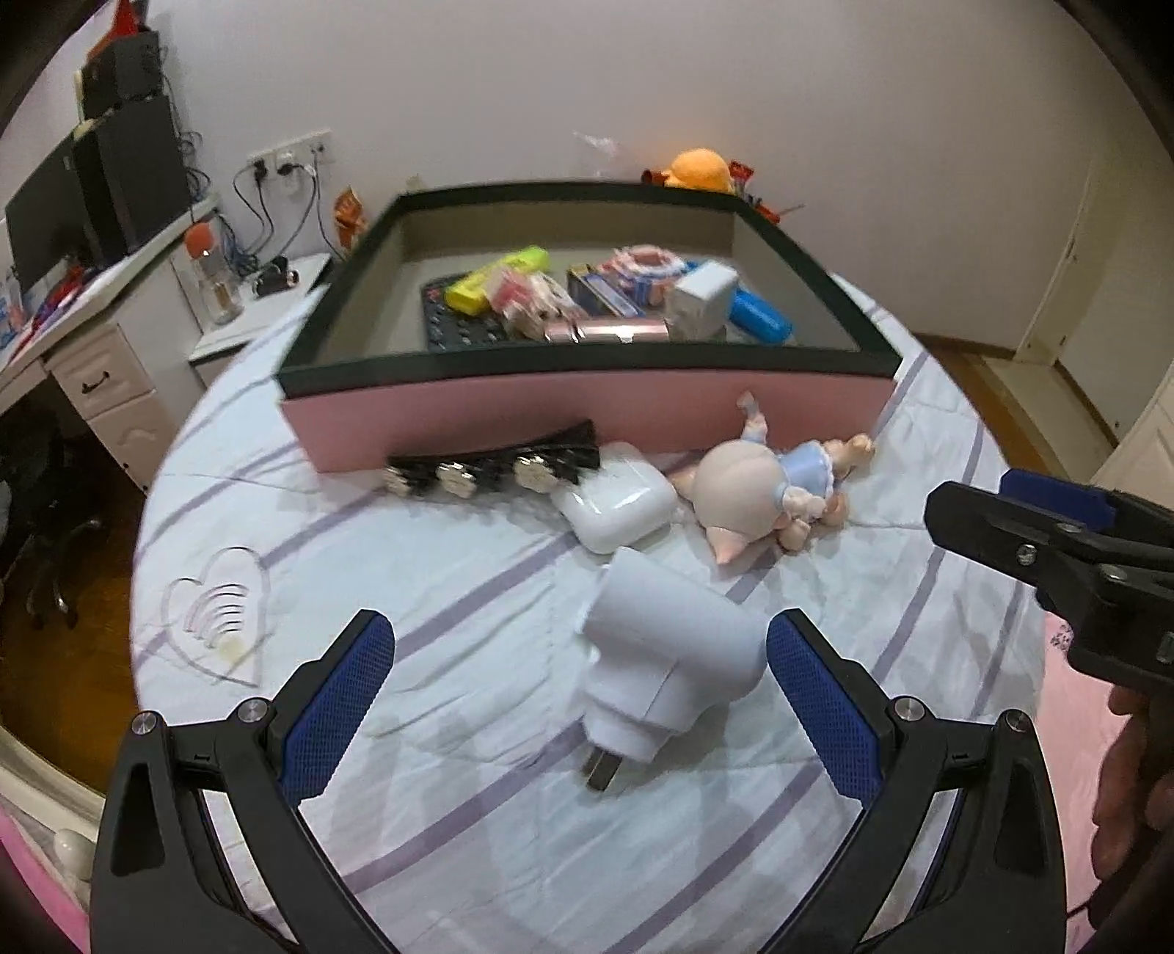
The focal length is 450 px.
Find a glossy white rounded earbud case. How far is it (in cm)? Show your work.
Pixel: (617, 506)
Opposite edges: (575, 534), (661, 473)
Apparent span = sqrt((661 - 575)**2 + (534 - 473)**2) = 105 px
Real span ~ 4.1 cm
Depth = focal length * real span / apparent span = 450 * 4.1 / 105 = 17.6 cm
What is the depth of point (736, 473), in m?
0.16
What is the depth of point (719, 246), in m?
0.34
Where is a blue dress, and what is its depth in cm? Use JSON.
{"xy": [771, 492], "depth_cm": 15.6}
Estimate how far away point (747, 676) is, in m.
0.11
